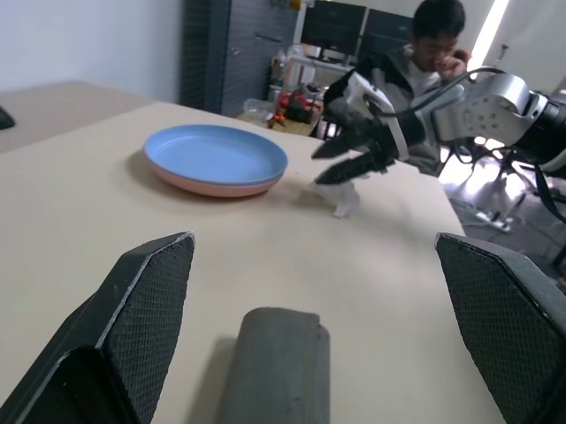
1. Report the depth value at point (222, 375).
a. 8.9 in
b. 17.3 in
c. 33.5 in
a. 8.9 in
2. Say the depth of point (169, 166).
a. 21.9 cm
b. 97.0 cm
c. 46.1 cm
c. 46.1 cm
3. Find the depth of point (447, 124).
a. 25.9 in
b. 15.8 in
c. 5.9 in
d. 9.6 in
b. 15.8 in
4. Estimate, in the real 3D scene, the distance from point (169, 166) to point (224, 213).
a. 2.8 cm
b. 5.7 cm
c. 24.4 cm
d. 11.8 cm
d. 11.8 cm
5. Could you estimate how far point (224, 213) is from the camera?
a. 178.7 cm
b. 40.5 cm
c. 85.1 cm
b. 40.5 cm
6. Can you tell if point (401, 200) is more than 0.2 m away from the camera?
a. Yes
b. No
a. Yes
